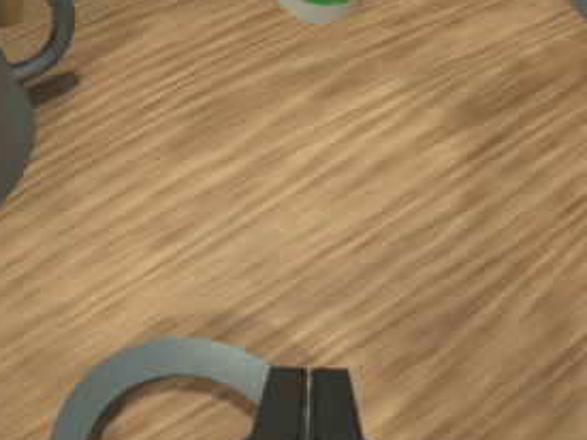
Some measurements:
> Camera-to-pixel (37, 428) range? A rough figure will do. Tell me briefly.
Roughly 192 millimetres from the viewpoint.
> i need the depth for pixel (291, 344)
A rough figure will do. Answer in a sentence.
The camera is 213 millimetres from pixel (291, 344).
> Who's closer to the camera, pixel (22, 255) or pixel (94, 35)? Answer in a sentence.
Pixel (22, 255) is the nearer one.
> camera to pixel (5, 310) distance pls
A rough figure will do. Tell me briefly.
Maybe 205 millimetres.
